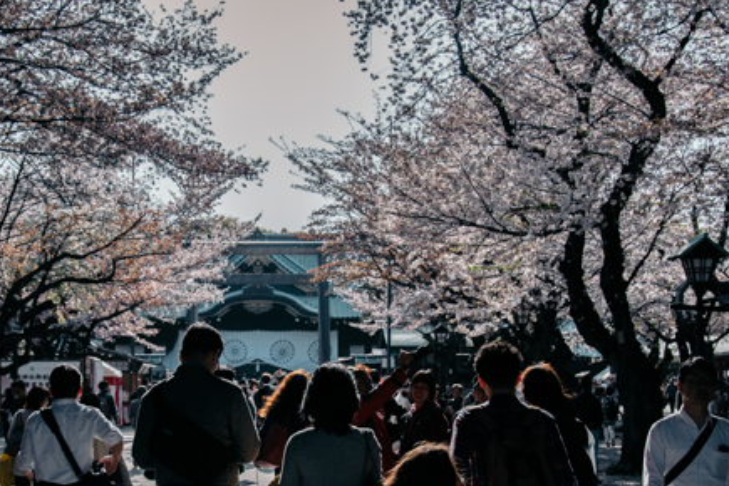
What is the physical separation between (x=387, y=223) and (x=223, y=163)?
3431 millimetres

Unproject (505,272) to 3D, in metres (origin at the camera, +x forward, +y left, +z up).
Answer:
(21.74, -2.74, -0.59)

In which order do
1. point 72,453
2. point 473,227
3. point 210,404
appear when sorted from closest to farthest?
point 210,404, point 72,453, point 473,227

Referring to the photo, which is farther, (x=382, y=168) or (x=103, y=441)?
(x=382, y=168)

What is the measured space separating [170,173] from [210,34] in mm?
2371

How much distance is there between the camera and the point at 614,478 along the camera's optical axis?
18486 mm

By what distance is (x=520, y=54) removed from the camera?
1730 cm

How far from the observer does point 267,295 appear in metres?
64.1

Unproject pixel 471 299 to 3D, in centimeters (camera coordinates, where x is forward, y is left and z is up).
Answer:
(2484, -239, -127)

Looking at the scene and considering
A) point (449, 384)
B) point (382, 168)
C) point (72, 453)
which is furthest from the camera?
point (449, 384)

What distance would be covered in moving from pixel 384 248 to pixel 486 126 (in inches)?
322

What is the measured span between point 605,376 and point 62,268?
2839 cm

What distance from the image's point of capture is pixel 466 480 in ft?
16.3

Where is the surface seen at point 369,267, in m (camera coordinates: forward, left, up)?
(28.11, -0.12, -0.63)

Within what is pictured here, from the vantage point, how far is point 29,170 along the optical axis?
65.1ft

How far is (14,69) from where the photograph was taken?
48.0 feet

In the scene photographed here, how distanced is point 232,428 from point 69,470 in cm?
175

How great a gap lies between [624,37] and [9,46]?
27.3 feet

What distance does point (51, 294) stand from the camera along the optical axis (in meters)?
27.6

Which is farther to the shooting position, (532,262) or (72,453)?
(532,262)

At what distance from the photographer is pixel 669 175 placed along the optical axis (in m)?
17.5

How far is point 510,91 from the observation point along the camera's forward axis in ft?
56.8

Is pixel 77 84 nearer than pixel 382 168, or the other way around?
pixel 77 84
